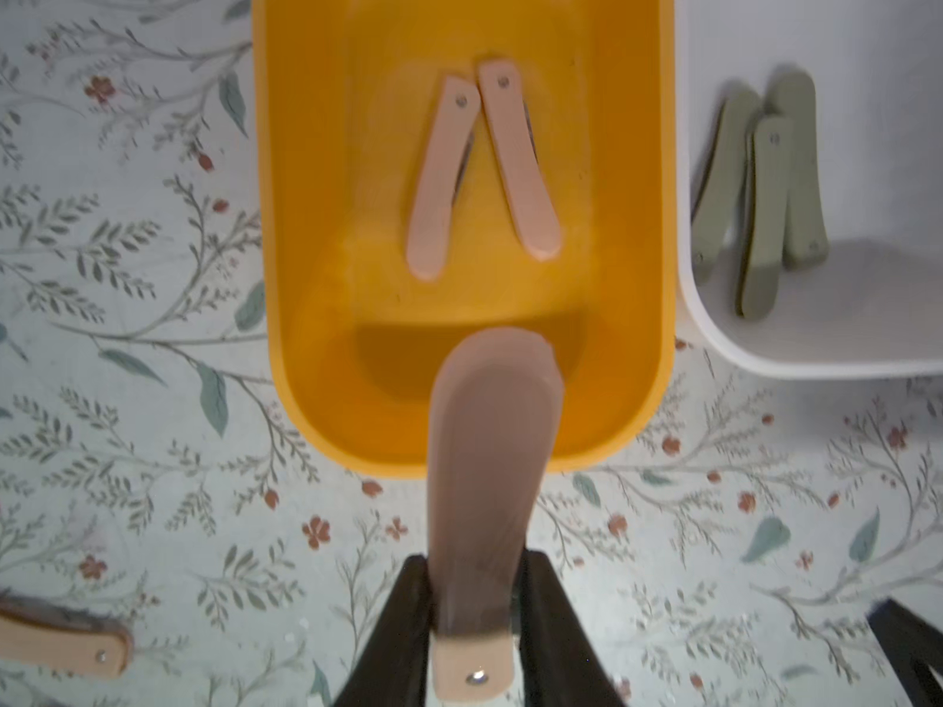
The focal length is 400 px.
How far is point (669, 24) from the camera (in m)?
0.157
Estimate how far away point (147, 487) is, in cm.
22.3
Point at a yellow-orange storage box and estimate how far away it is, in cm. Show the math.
Position in the image: (289, 366)
Opposite edges: (263, 240), (674, 234)
Apparent span = √((674 - 263)² + (240 - 234)²) = 411 px
True span ≈ 16.1 cm
Distance from the camera = focal length × true span / apparent span = 400 × 16.1 / 411 = 15.7 cm
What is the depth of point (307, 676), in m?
0.229
